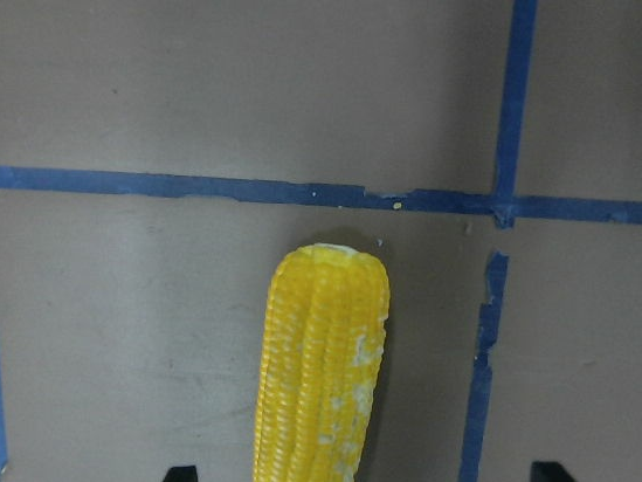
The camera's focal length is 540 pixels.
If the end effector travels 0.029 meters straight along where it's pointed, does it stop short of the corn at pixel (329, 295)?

yes

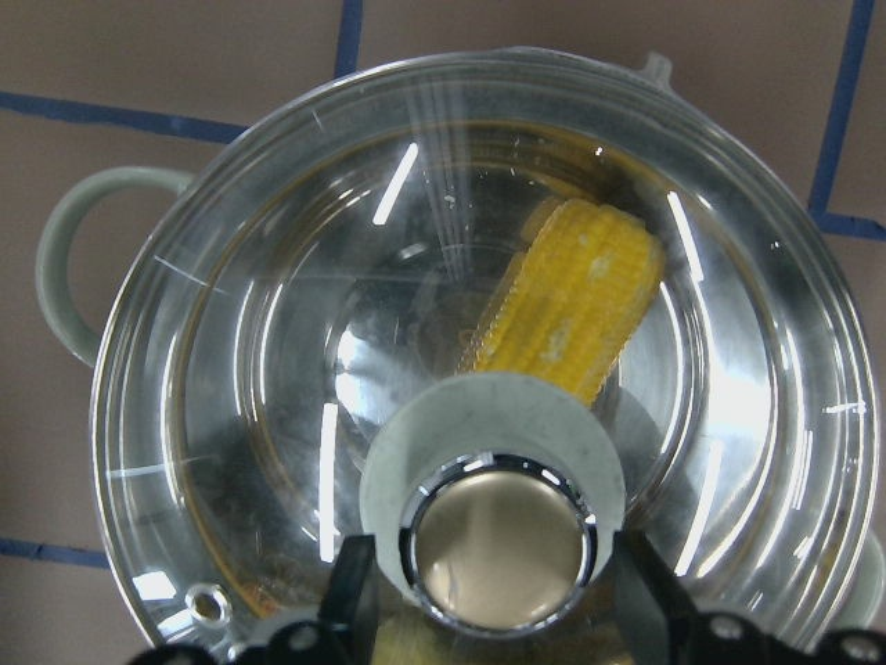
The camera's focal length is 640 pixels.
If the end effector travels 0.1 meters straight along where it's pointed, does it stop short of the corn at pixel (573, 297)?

no

